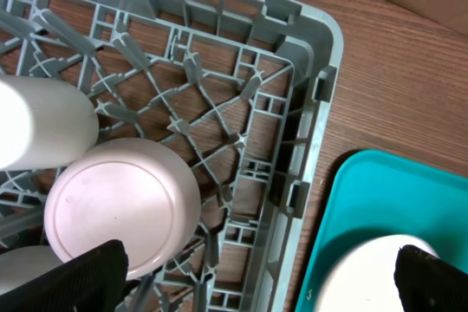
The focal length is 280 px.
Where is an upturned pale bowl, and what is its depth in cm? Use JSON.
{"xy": [123, 208], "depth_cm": 20.4}
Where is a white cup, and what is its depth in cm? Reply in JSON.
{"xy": [28, 121], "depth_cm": 16.7}
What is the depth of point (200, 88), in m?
0.29
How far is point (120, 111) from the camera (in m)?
0.23
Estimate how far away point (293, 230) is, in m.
0.22
